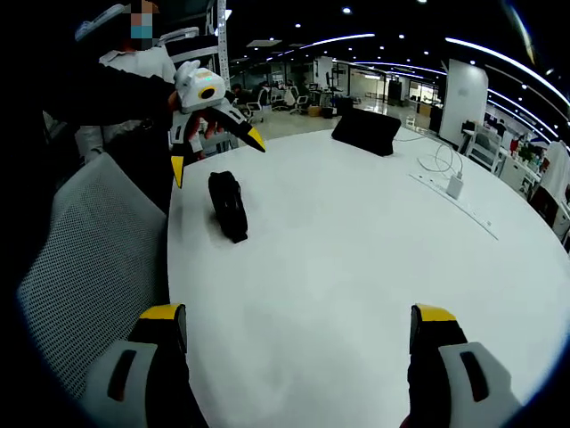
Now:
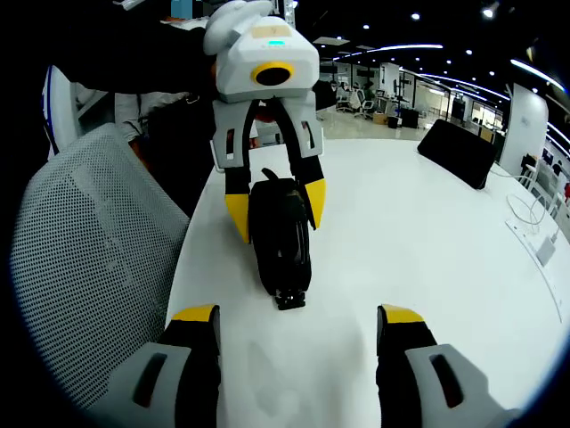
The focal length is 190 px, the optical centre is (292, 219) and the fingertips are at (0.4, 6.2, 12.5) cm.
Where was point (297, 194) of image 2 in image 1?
[230, 174]
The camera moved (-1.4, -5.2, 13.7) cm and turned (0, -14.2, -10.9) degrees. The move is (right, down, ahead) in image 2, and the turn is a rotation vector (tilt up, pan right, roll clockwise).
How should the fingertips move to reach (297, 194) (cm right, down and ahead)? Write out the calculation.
Same point in image 1: (230, 174)
Lens distortion: too large to triangulate
Depth by eye: about 14.1 cm
Right of the camera = (x - centre x) * depth / focal length = (297 - 292) * 14.1 / 190 = 0.4 cm
Down from the camera = (y - centre y) * depth / focal length = (194 - 219) * 14.1 / 190 = -1.9 cm
From the fingertips = (right, down, depth) - fingertips = (0.4, -1.9, 14.1) - (0.4, 6.2, 12.5) = (0.0, -8.1, 1.6) cm
Between the fingers? no
